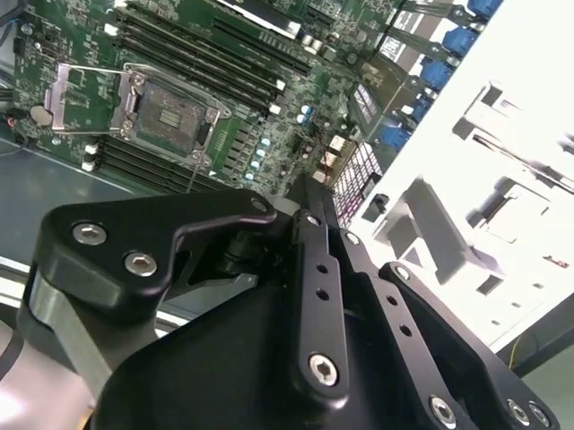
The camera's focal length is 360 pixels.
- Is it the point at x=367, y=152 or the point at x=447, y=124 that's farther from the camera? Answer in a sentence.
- Looking at the point at x=367, y=152 and the point at x=447, y=124, the one further back is the point at x=367, y=152.
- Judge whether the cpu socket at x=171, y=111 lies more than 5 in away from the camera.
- yes
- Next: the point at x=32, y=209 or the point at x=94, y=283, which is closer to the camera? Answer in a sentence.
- Of the two, the point at x=32, y=209 and the point at x=94, y=283, the one nearest the camera is the point at x=94, y=283.
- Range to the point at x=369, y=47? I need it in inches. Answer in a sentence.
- The z-distance from the camera to the point at x=369, y=47 is 11.8 in.
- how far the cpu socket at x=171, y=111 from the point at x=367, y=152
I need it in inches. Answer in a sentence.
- Taking depth into account, the cpu socket at x=171, y=111 and the point at x=367, y=152 are 7.3 in apart.
